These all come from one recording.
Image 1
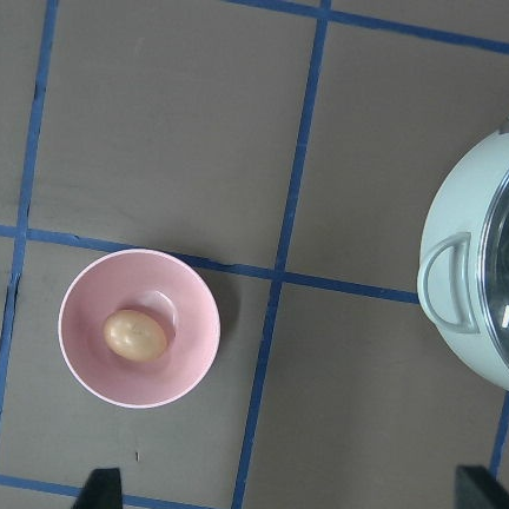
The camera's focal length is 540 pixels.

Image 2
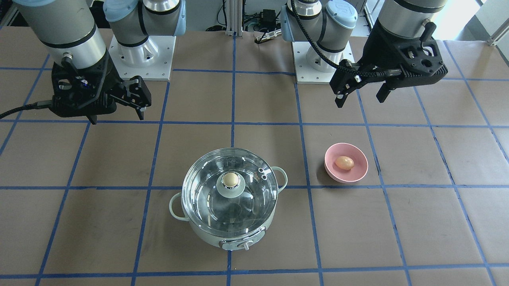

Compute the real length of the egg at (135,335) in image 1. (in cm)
about 5.8 cm
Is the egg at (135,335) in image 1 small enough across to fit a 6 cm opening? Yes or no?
yes
